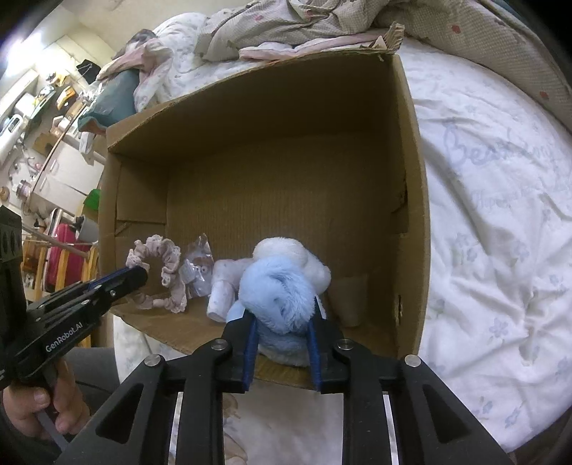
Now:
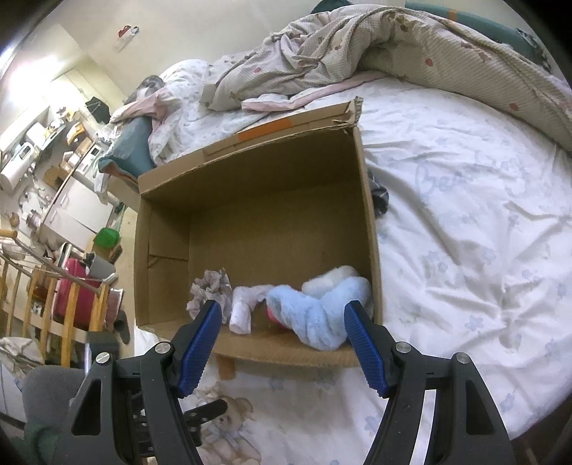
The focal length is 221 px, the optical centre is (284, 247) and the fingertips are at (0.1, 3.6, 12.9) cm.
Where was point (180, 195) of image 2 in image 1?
[155, 145]
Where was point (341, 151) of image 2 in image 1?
[370, 85]
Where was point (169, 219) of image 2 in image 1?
[142, 176]
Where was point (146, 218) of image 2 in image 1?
[114, 176]
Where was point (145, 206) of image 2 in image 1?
[113, 161]
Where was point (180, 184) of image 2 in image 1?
[154, 130]
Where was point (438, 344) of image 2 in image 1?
[457, 349]
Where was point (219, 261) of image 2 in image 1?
[202, 226]
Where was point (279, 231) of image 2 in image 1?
[275, 189]
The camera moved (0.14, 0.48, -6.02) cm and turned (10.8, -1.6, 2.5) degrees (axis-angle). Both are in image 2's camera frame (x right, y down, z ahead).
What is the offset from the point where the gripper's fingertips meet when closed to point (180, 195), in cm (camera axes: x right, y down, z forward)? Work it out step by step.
In image 1: (155, 145)
Lens distortion: too large to triangulate
Depth ~ 26.8 cm
Right of the camera ~ -14.0 cm
Down from the camera ~ -7.0 cm
Offset = (right, down, depth) - fingertips = (-14.0, -7.0, 26.8) - (0.1, 3.6, 12.9) = (-14.1, -10.6, 13.9) cm
Between the fingers? no
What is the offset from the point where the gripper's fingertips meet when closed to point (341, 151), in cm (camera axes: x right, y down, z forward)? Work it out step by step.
In image 1: (370, 85)
Lens distortion: too large to triangulate
Depth ~ 18.6 cm
Right of the camera ~ 5.3 cm
Down from the camera ~ -8.9 cm
Offset = (right, down, depth) - fingertips = (5.3, -8.9, 18.6) - (0.1, 3.6, 12.9) = (5.2, -12.5, 5.7) cm
Between the fingers? no
